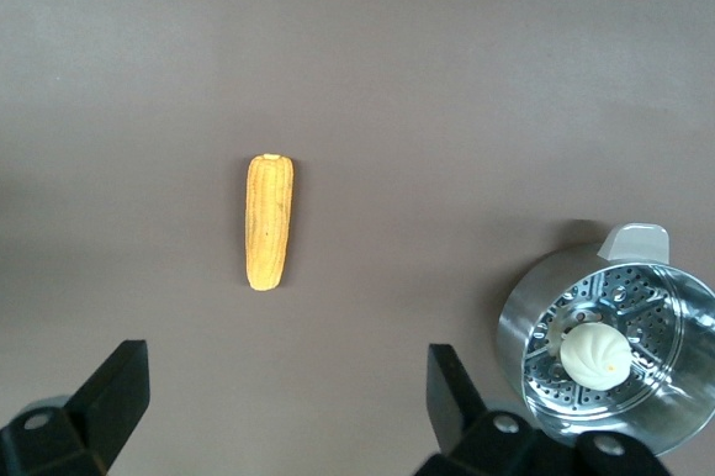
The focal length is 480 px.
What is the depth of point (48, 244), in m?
0.566
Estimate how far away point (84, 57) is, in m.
0.534
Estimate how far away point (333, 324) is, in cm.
58.6
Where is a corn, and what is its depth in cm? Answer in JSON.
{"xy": [269, 179], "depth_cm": 51.8}
